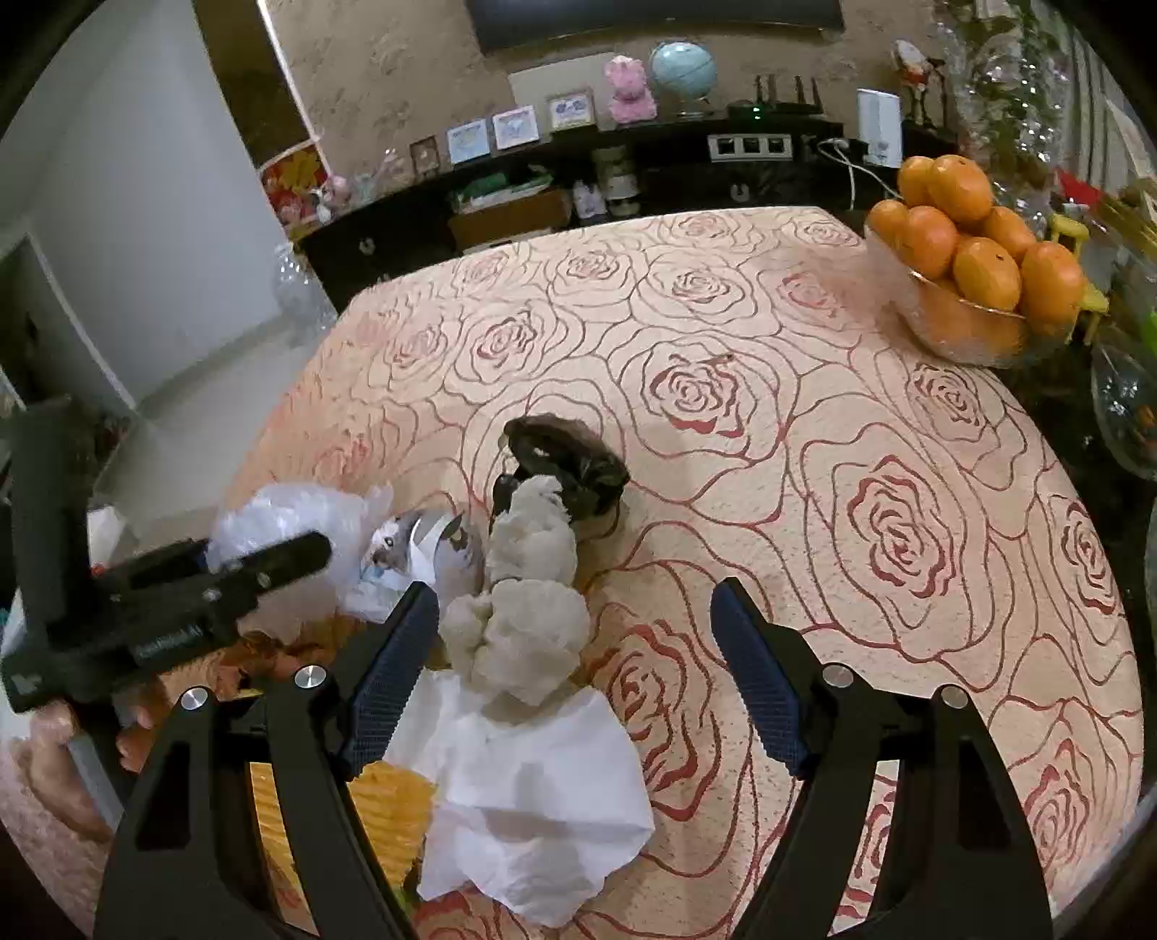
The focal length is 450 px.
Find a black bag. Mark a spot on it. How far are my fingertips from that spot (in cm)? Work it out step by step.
Where the fingertips would meet: pixel (578, 599), depth ≈ 12.9 cm
Black bag: pixel (572, 463), depth ≈ 19.5 cm
Forward = object depth − fingertip depth = 19.5 − 12.9 = 6.6 cm
Right of the fingertips ≈ -0.2 cm
Down from the fingertips ≈ -4.2 cm
Total distance = √(forward² + right² + down²) = √(6.6² + (-0.2)² + (-4.2)²) = 7.8 cm
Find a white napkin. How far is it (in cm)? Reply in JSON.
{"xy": [536, 803], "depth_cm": 11.7}
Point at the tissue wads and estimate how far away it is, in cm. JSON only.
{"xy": [528, 622], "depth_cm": 14.9}
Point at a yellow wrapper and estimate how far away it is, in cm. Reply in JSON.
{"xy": [391, 803], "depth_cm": 9.8}
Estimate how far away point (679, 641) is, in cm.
17.2
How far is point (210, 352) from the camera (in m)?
1.945
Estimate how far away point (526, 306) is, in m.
0.387
